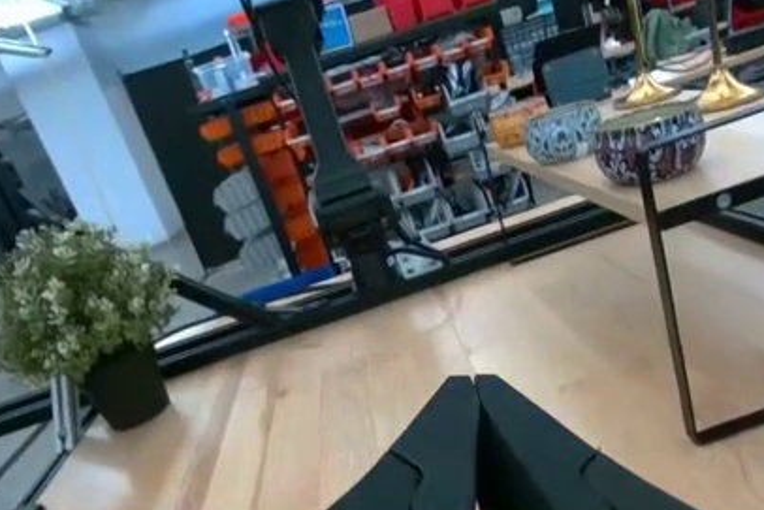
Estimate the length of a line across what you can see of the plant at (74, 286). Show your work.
Real span: about 14.2 cm
Edge pixels: (67, 227), (85, 374)
Apparent span = sqrt((85 - 67)^2 + (374 - 227)^2) = 148 px
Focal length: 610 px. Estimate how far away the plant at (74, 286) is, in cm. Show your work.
Depth = focal length * real span / apparent span = 610 * 14.2 / 148 = 58.5 cm
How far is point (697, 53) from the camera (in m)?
2.60
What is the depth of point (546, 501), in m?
0.06
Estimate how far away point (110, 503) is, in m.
0.52
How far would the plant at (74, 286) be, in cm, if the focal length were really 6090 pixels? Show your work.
Depth = focal length * real span / apparent span = 6090 * 14.2 / 148 = 584.3 cm
